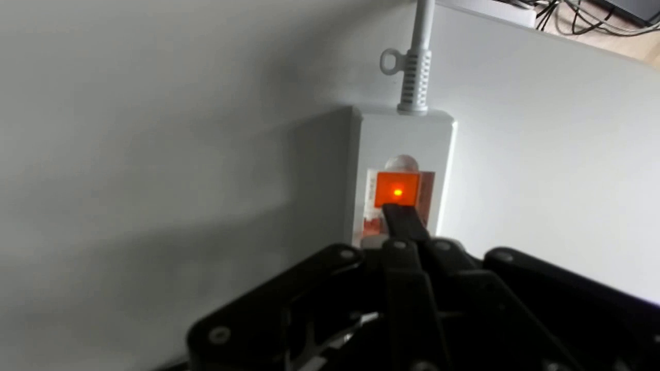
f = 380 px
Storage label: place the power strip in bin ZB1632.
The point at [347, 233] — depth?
~205 mm
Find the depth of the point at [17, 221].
~240 mm
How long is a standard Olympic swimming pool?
50 metres
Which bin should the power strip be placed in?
Bin ZB1632
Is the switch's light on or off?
It's on.
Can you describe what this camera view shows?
A black gripper is reaching toward a power strip with a switch on a plain, pale surface. A cable runs from the top end of the strip. Some more cables and part of a dark object can be seen in the top right corner.
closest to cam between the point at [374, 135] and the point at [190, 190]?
the point at [374, 135]
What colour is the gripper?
The gripper is black.
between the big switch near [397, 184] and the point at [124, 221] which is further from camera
the point at [124, 221]
